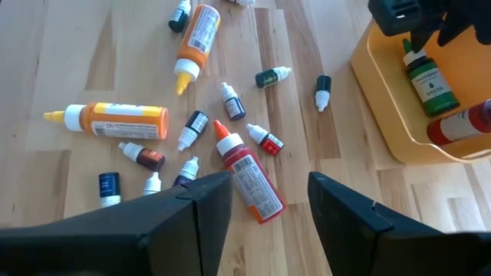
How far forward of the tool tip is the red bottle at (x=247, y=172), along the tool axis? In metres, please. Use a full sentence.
The approach depth from the fingertips to the red bottle at (x=247, y=172) is about 0.131 m.
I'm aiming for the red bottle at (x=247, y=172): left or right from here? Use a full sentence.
To grasp the red bottle at (x=247, y=172), the jaws have to slide left.
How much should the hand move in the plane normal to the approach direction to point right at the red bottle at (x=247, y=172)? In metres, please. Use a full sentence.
The in-plane displacement from the gripper axis to the red bottle at (x=247, y=172) amounts to 0.013 m left and 0.066 m down.
